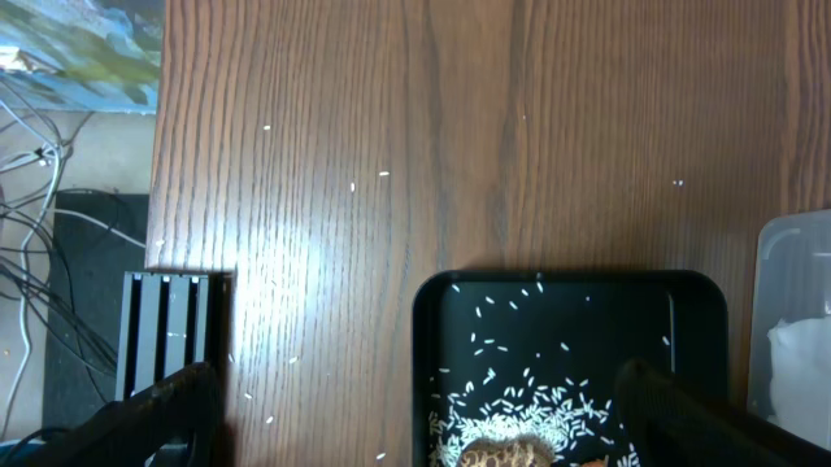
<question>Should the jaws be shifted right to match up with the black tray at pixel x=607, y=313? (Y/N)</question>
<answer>Y</answer>
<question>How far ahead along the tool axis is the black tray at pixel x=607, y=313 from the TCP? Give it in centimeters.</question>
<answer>The black tray at pixel x=607, y=313 is 16.3 cm ahead.</answer>
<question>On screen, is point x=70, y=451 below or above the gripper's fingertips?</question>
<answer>In the picture, point x=70, y=451 is below the gripper's fingertips.</answer>
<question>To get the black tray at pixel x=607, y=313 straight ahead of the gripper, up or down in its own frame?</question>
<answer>Move down.</answer>
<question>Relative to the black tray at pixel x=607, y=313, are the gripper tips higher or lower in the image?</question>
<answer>The gripper tips are lower in the image.</answer>
